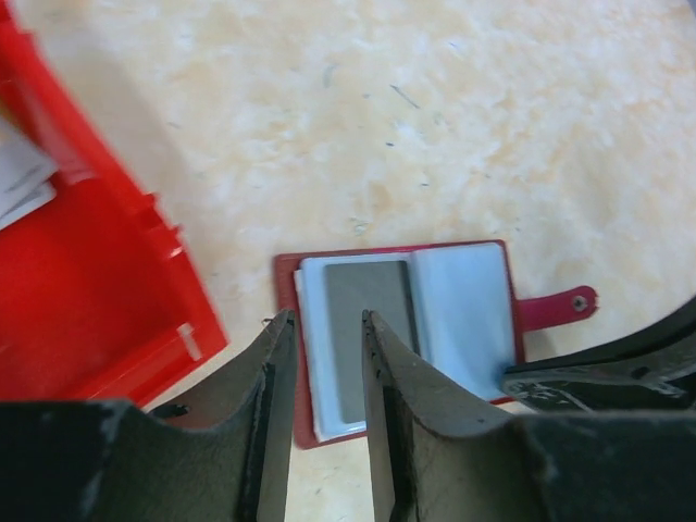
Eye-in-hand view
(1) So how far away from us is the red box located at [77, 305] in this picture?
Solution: 0.215 meters
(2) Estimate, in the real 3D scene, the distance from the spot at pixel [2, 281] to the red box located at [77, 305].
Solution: 0.033 meters
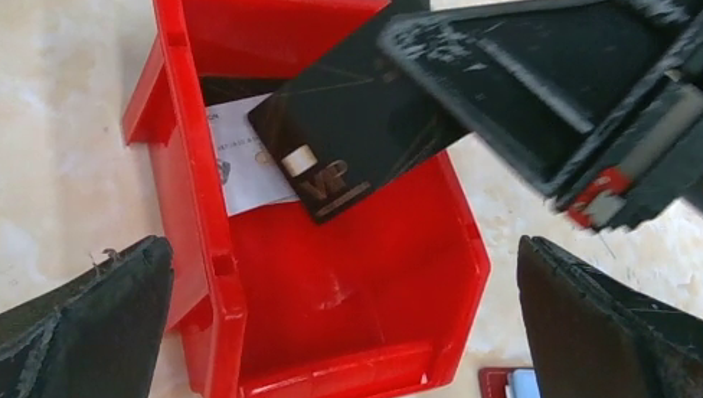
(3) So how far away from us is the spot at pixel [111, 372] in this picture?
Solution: 0.113 meters
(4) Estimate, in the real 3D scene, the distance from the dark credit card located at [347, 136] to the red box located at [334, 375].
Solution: 0.093 meters
